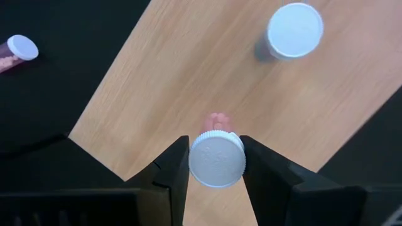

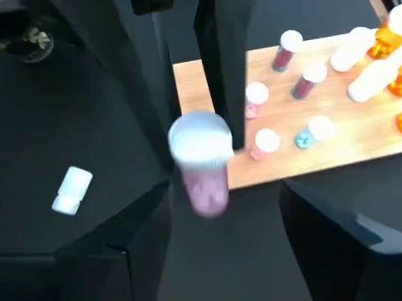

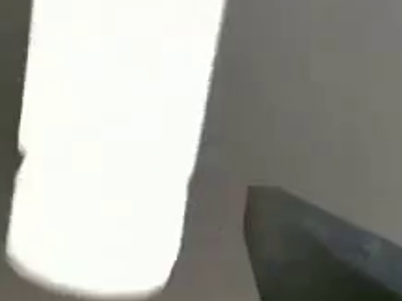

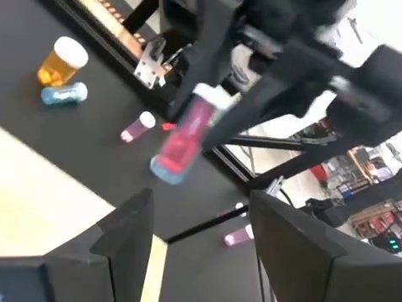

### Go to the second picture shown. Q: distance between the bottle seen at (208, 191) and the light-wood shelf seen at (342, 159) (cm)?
approximately 30.8 cm

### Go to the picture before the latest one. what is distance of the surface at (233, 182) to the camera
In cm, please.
approximately 14.1 cm

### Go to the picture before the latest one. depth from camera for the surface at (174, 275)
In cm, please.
approximately 14.1 cm

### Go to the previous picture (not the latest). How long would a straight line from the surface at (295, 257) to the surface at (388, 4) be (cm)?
approximately 7.4 cm

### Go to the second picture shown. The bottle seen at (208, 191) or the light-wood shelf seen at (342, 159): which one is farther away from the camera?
the light-wood shelf

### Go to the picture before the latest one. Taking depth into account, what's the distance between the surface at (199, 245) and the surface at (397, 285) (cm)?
approximately 7.0 cm

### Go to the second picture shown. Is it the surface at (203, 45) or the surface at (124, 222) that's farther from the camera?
the surface at (203, 45)

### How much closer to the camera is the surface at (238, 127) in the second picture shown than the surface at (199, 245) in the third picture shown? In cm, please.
3.1 cm

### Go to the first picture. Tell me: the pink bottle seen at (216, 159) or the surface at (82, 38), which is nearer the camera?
the pink bottle seen at (216, 159)

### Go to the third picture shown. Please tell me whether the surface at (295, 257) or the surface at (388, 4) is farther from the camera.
the surface at (388, 4)

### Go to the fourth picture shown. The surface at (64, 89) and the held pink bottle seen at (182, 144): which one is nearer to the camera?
the held pink bottle seen at (182, 144)

